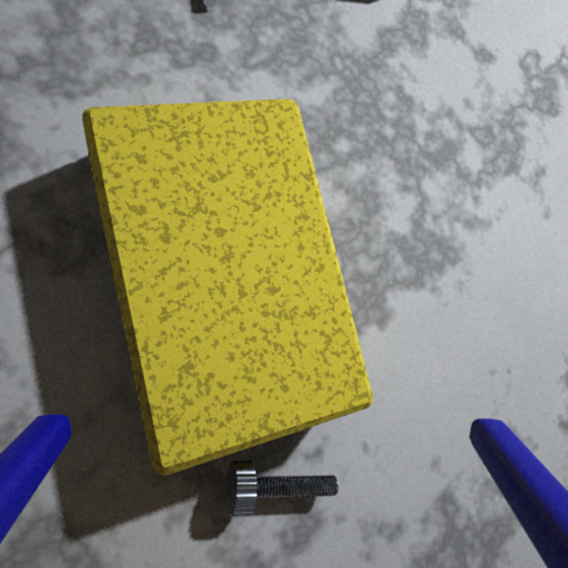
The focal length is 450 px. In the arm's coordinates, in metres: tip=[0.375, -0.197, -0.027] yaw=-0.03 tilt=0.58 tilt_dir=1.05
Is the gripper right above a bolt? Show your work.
Bolt: pixel (251, 487)
Spot straight below the gripper: (250, 420)
Offset right in the image ≈ 0.005 m
Offset up in the image ≈ -0.018 m
Image right, in the arm's axes = (cos(yaw), sin(yaw)) = (cos(-0.03), sin(-0.03)) = (1.000, -0.030)
Image up, in the arm's axes = (-sin(yaw), cos(yaw)) = (0.030, 1.000)
Move = offset right × image right + offset up × image up = 0.005 × (1.000, -0.030) + (-0.018) × (0.030, 1.000) = (0.004, -0.018) m
New position = tip + move = (0.375, -0.197) + (0.004, -0.018) = (0.379, -0.215) m
Distance to move = √(0.004² + (-0.018)²) = 0.018 m
Lined up (within 0.02 m)? 0.018 < 0.02, so yes
